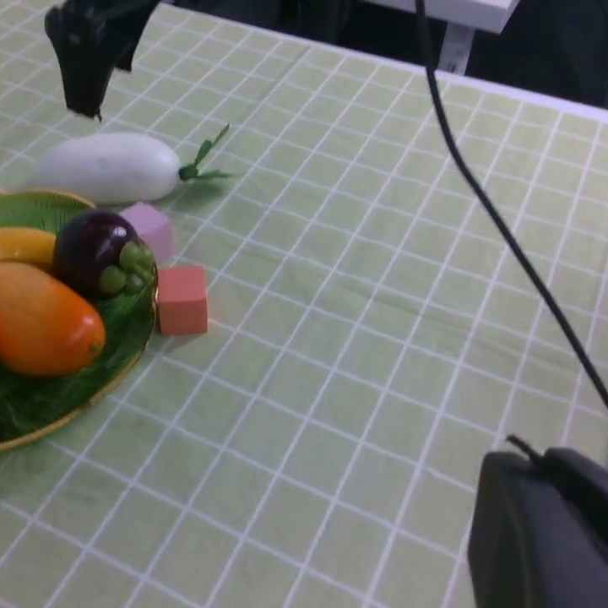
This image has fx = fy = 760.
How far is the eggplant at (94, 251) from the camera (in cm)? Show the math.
Real span ≈ 6.9 cm
Endpoints: (65, 222), (135, 292)
Span in the image = sqrt((135 - 65)^2 + (292 - 222)^2) = 99 px
Depth = focal length * real span / span in the image = 760 * 6.9 / 99 = 53.0 cm
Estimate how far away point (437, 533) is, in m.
0.45
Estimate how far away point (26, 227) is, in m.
0.59
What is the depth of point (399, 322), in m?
0.57
